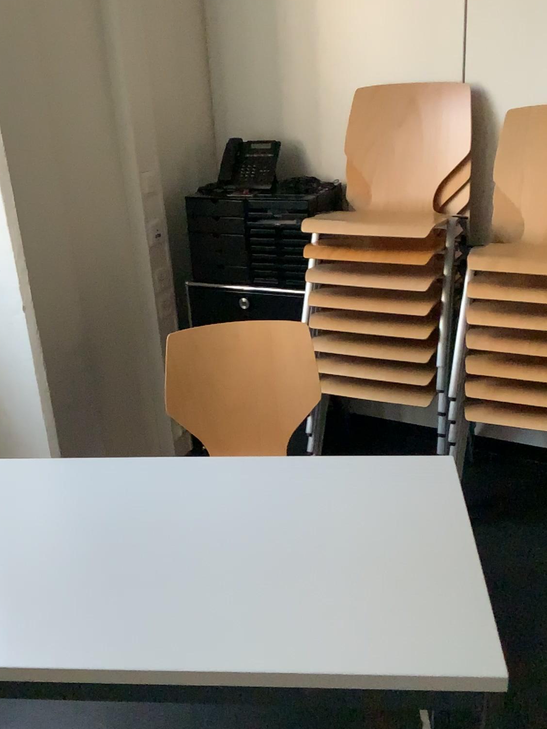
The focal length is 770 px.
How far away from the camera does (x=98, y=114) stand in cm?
256

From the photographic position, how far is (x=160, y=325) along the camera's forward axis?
2985 millimetres

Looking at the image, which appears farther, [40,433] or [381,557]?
[40,433]

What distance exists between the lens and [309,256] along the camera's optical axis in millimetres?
2402

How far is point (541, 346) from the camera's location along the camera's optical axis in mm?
2217

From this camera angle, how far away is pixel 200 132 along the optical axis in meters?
3.08

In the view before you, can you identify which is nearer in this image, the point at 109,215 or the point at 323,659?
the point at 323,659

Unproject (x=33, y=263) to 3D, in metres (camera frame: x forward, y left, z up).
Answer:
(2.37, 0.73, 0.31)

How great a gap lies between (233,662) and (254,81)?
2.38 meters

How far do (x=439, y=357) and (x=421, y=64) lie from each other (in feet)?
3.33

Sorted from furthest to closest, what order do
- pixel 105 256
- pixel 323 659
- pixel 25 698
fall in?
pixel 105 256 → pixel 25 698 → pixel 323 659

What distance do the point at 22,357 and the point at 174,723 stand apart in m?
1.21

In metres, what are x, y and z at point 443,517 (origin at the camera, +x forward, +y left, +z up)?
(1.37, -0.30, -0.27)

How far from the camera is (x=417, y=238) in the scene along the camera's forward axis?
7.67 feet

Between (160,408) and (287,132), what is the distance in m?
1.21

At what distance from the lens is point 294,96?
2.87m

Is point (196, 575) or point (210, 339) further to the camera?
point (210, 339)

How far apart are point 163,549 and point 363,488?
0.39 meters

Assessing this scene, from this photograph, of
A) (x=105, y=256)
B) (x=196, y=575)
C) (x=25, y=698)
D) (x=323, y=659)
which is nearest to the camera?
(x=323, y=659)

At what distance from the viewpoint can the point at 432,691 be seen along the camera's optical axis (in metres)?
1.05

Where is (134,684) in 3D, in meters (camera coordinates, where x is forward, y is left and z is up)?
(1.10, 0.20, -0.45)

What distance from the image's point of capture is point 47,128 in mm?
2361

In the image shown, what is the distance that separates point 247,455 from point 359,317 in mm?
644
